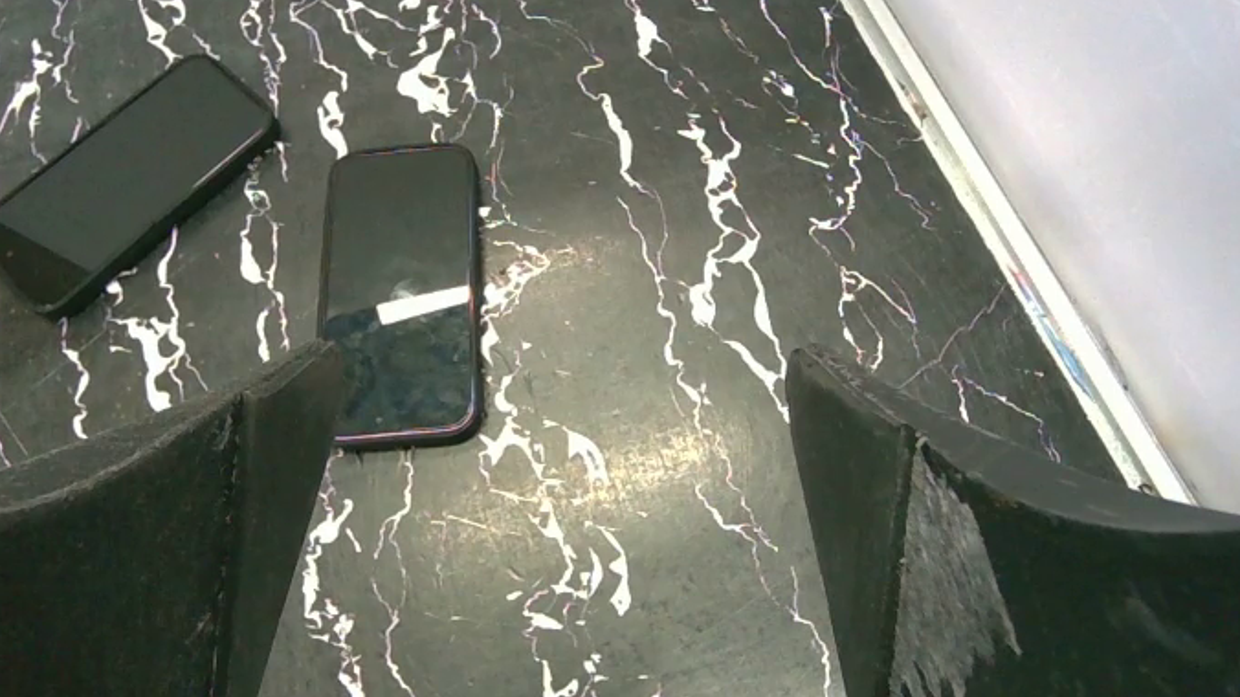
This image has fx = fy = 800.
**Question:** How long is the phone at pixel [77, 222] from one end to the other, in inches? Digits only.
**Answer:** 5.9

**Question:** What's the camera's distance to the phone at pixel [77, 222], in inches? Digits only.
**Answer:** 15.6

